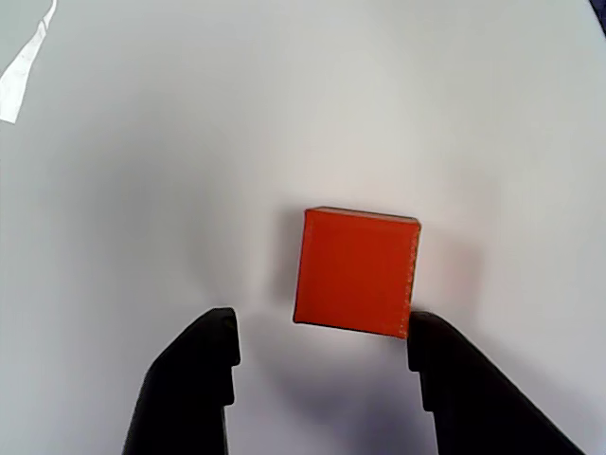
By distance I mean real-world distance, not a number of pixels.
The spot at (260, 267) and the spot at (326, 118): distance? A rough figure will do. 0.04 meters
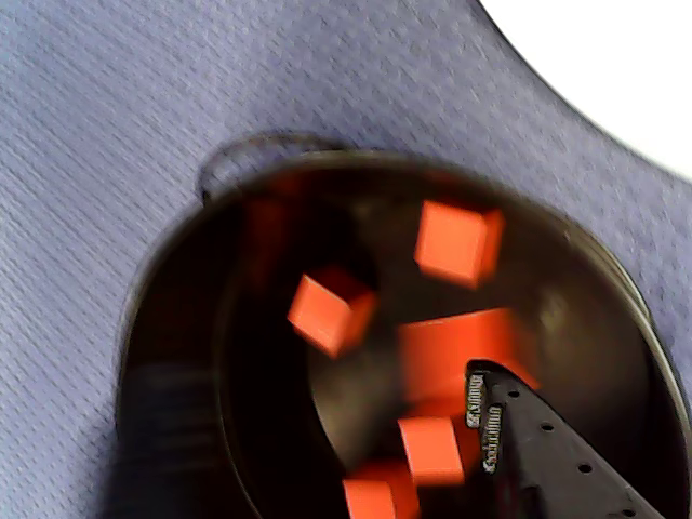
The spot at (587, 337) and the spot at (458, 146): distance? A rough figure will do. 0.08 meters
